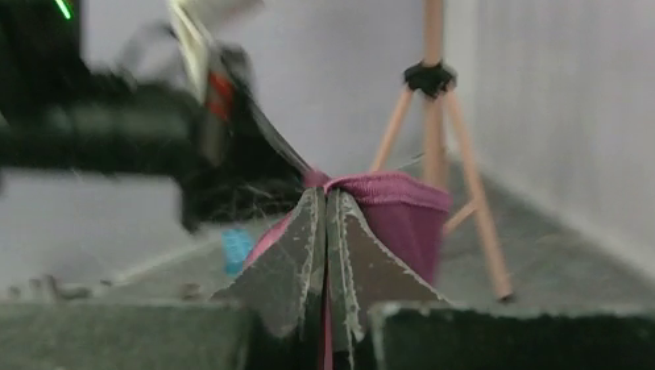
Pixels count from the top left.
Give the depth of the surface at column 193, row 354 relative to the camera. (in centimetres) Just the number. 3.3
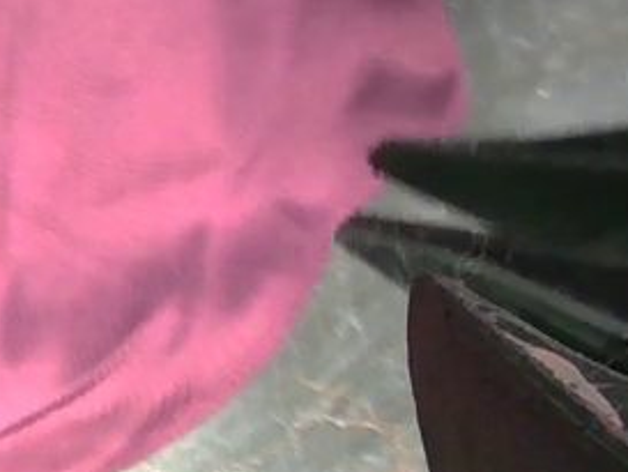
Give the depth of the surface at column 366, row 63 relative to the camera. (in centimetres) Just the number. 29.3
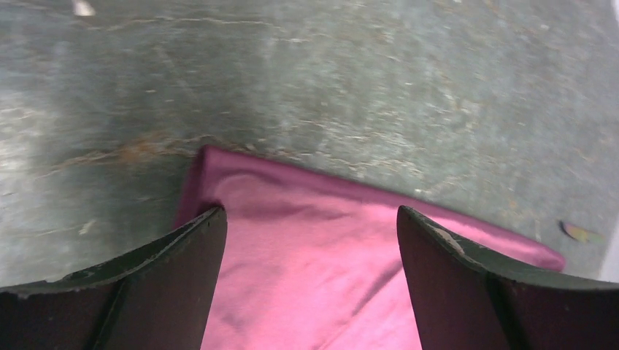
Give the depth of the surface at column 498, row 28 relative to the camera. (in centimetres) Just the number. 26.9
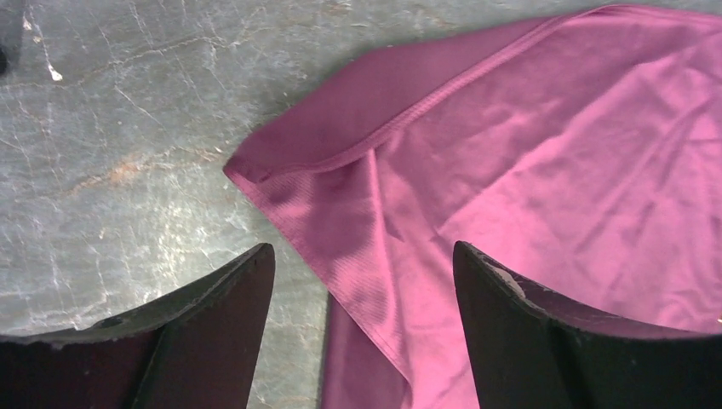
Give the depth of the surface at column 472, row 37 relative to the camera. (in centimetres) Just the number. 24.2
